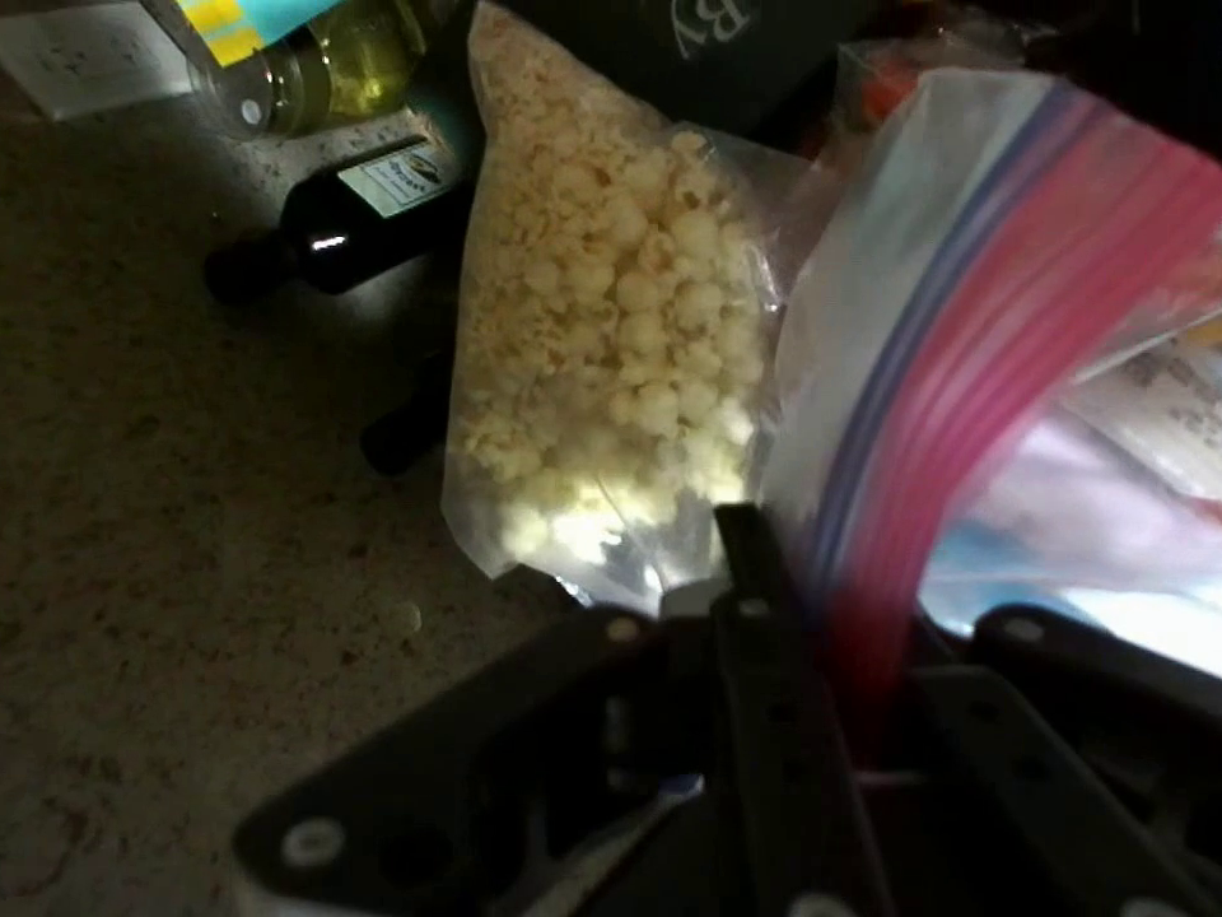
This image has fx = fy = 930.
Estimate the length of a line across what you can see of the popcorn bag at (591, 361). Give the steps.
True size ≈ 17.4 cm
Edges: (553, 575), (639, 101)
Size in the image = √((639 - 553)² + (575 - 101)²) = 482 px
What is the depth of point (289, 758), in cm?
44.7
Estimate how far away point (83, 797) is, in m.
0.392
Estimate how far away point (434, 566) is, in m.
0.545
